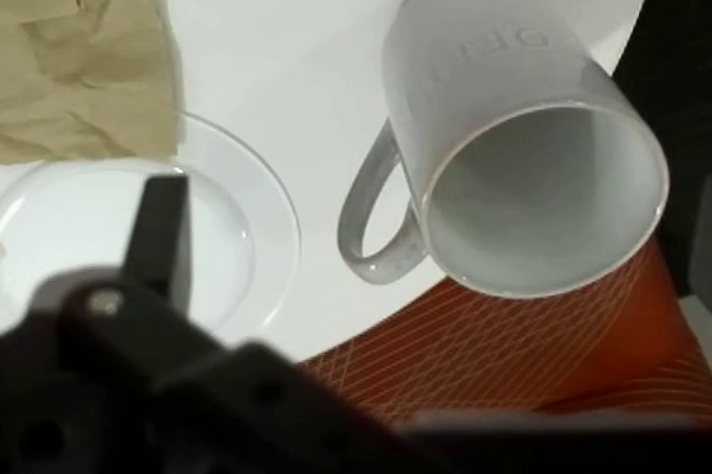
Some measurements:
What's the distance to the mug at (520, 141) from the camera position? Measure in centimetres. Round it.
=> 40 cm
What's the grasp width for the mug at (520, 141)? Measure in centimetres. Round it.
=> 11 cm
